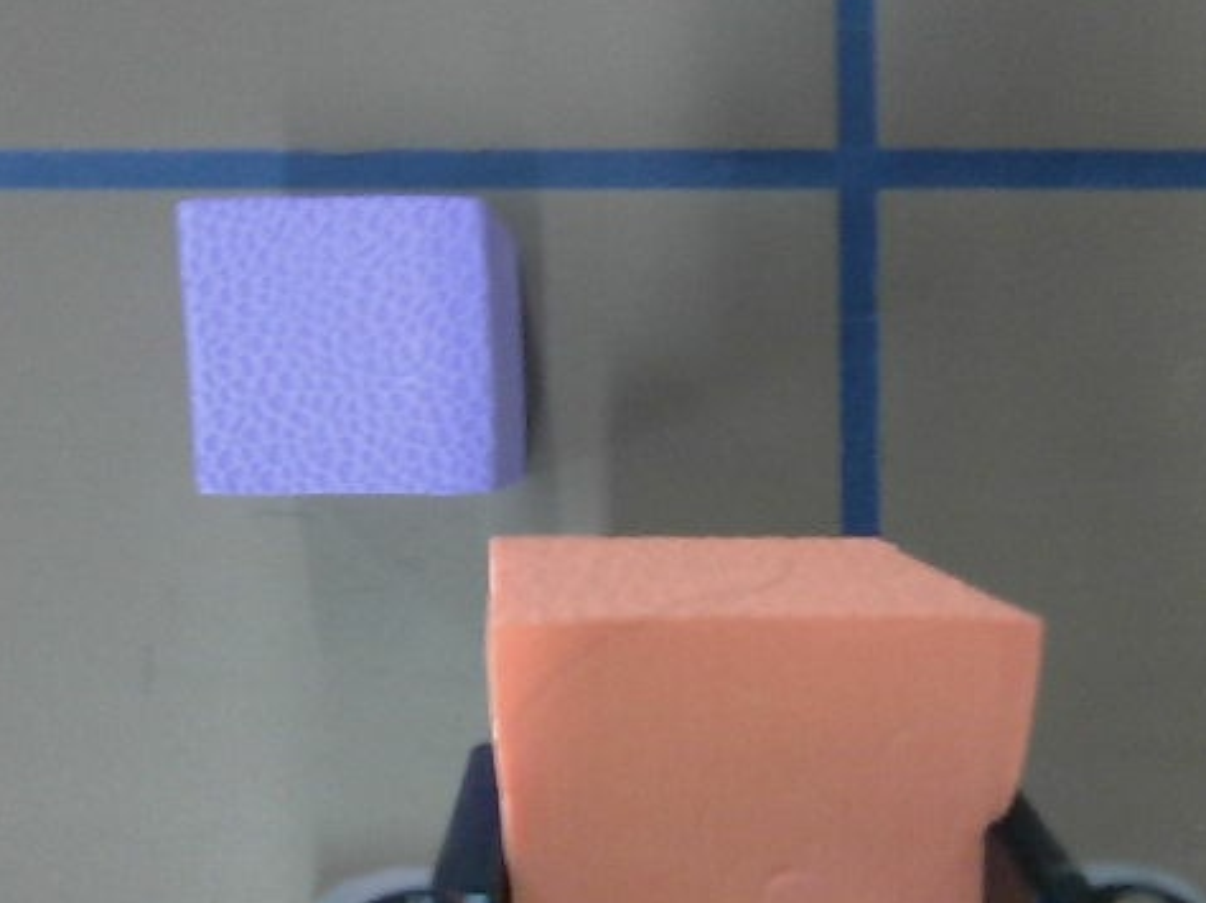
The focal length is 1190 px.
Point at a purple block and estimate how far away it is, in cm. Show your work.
Position in the image: (354, 321)
Endpoints: (351, 197), (351, 492)
Apparent span = 492 - 197 = 295 px
Real span ~ 5.8 cm
Depth = focal length * real span / apparent span = 1190 * 5.8 / 295 = 23.4 cm
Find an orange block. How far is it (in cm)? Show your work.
Position in the image: (762, 741)
Endpoints: (505, 833), (983, 833)
Apparent span = 983 - 505 = 478 px
Real span ~ 5.2 cm
Depth = focal length * real span / apparent span = 1190 * 5.2 / 478 = 12.9 cm
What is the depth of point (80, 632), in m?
0.30
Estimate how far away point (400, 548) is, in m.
0.30
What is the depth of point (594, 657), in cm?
12.3
